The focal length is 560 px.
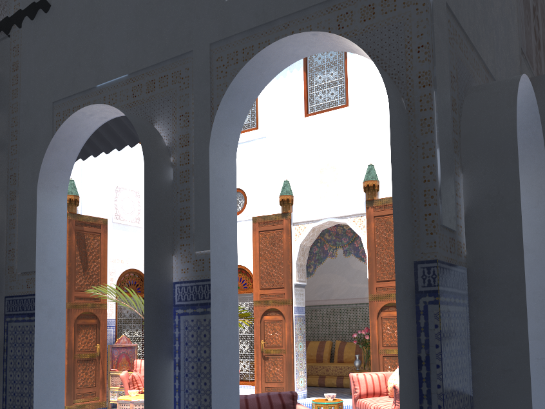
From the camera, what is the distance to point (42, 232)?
246 centimetres

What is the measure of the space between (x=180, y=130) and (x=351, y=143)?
5.08m

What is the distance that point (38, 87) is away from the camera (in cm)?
284

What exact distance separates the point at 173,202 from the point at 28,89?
1.18m

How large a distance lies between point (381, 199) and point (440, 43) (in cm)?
496

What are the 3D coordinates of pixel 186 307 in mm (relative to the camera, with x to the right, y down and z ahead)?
(-323, 385, 2097)

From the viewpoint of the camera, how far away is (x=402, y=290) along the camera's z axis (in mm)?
1533

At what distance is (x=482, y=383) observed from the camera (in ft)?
5.71

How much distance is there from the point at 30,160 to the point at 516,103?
216cm

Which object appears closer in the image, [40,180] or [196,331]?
[196,331]

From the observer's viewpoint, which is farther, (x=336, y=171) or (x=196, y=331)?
(x=336, y=171)

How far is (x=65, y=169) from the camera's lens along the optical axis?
2.58 m

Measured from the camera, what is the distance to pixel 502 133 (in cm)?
186

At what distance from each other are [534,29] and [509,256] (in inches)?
98.9

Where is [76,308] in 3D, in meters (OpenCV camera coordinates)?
(-2.46, 1.31, 7.07)

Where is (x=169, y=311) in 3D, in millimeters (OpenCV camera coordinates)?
(-391, 405, 2112)

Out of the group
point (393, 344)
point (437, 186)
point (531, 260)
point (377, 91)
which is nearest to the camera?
point (437, 186)

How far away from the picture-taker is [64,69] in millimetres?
2739

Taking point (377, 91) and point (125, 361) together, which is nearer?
point (377, 91)

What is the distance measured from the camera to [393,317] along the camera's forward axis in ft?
20.9

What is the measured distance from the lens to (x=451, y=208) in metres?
1.74

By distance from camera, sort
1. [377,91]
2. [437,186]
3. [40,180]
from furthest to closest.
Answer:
1. [377,91]
2. [40,180]
3. [437,186]

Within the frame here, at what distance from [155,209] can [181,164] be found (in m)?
0.21
